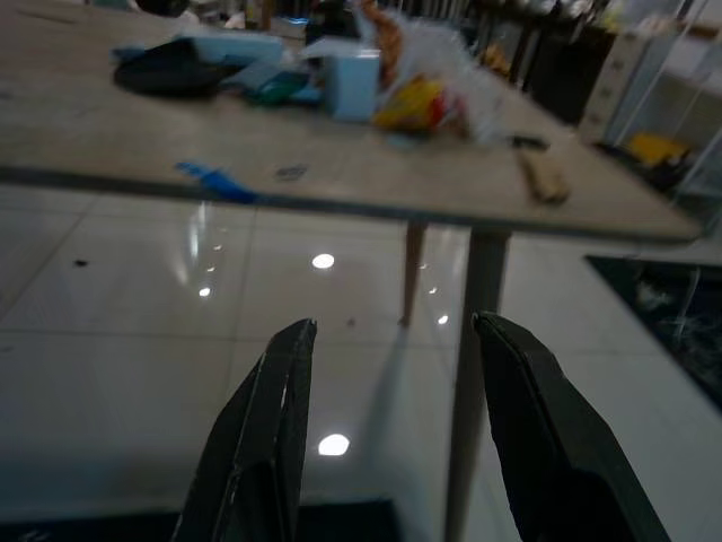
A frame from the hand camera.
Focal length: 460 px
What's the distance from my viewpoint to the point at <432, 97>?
Its depth is about 46.6 cm.
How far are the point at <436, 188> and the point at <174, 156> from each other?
Best guess: 20.8 cm.
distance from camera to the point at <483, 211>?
I'd say 35.9 cm.
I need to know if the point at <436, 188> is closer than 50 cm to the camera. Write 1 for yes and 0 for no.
1
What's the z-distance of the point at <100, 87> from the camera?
That's 46.3 cm.
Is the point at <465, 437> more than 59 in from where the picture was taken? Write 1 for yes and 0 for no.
0
